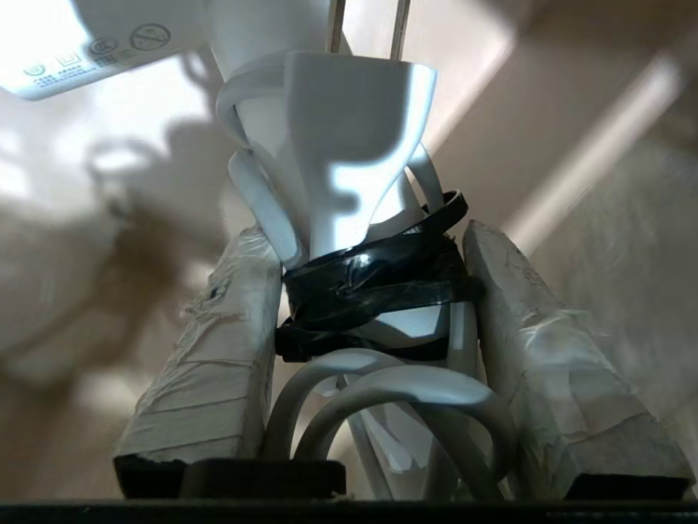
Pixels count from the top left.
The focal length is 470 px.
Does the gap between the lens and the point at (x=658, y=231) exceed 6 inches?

yes

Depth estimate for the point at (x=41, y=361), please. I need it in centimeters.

22.9 centimeters, roughly.

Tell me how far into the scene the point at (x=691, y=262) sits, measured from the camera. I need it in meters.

Depth: 0.246 meters.

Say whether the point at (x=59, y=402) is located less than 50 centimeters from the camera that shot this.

yes

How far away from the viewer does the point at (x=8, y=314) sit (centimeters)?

The depth is 23.2 centimeters.

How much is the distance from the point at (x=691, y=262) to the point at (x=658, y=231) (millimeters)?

roughly 27 millimeters

